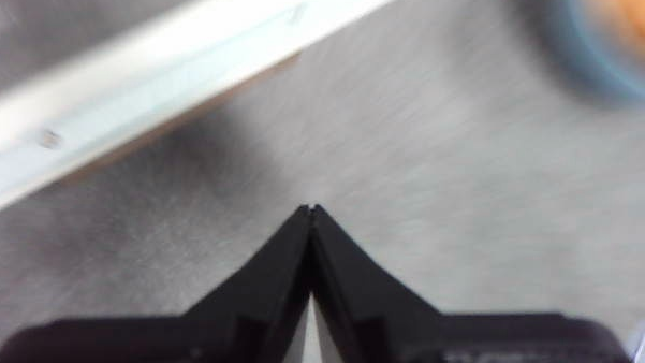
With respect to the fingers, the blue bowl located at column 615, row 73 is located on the right.
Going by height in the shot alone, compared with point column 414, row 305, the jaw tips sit higher.
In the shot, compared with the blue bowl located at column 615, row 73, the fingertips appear lower.
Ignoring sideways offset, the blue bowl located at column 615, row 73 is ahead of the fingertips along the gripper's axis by 6.3 in.
